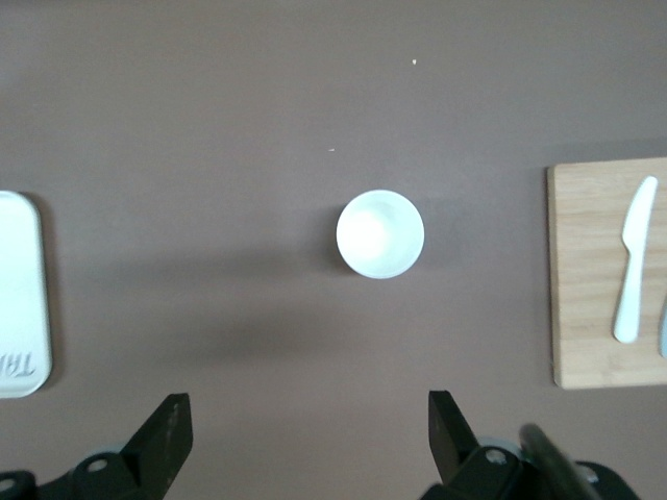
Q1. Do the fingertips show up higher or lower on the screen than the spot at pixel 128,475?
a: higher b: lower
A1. a: higher

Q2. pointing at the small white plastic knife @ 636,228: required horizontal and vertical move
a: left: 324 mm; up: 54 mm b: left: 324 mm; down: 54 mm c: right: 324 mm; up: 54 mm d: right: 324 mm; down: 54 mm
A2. c: right: 324 mm; up: 54 mm

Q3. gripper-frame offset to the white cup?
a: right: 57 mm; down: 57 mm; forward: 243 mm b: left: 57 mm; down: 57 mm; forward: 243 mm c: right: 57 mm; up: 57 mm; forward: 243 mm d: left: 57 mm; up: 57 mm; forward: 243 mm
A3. c: right: 57 mm; up: 57 mm; forward: 243 mm

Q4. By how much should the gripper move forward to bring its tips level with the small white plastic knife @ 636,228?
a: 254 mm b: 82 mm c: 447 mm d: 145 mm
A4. a: 254 mm

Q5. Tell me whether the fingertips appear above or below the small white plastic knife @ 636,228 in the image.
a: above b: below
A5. b: below

